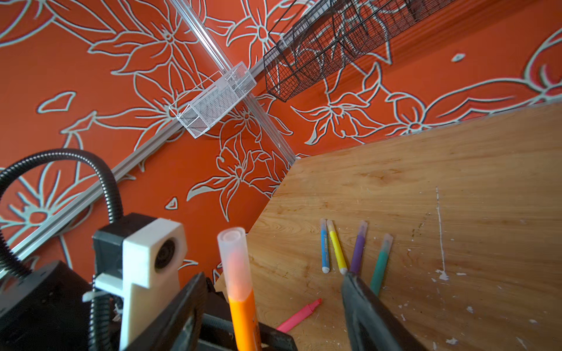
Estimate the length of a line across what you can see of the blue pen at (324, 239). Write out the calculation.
Real size: about 13.1 cm
Edge pixels: (324, 218), (326, 273)
Apparent size = sqrt((326 - 324)^2 + (273 - 218)^2) = 55 px
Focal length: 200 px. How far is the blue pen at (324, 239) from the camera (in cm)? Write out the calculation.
Depth = focal length * real size / apparent size = 200 * 13.1 / 55 = 47.6 cm
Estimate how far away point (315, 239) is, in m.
0.495
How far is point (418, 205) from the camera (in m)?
0.390
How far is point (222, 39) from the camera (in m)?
0.721
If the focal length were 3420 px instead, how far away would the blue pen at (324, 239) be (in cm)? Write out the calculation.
Depth = focal length * real size / apparent size = 3420 * 13.1 / 55 = 814.6 cm
